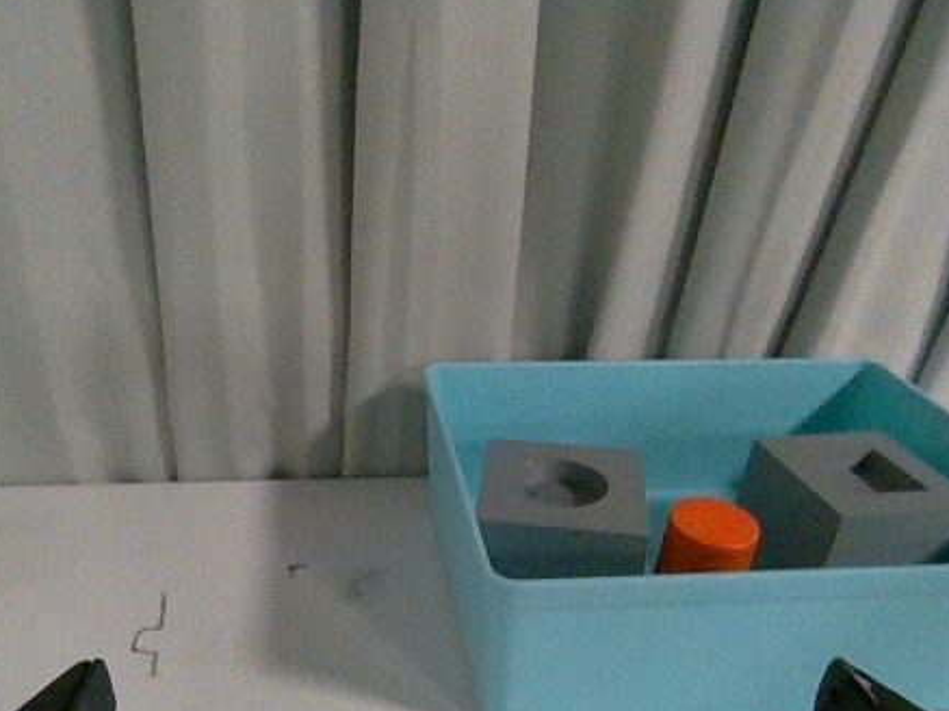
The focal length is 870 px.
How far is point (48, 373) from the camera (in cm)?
56.8
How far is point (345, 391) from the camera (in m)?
0.597
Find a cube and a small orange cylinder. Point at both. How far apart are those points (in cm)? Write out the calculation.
Cube: at (837, 501), depth ≈ 46.2 cm
Small orange cylinder: at (711, 534), depth ≈ 44.0 cm
Difference in the image plane ≈ 7.9 cm
Depth difference = 46.2 - 44.0 = 2.2 cm
Total distance = √(difference in the image plane² + depth difference²) = √(7.9² + 2.2²) = 8.2 cm
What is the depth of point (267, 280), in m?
0.545
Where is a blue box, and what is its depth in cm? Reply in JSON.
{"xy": [596, 653], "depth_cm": 39.1}
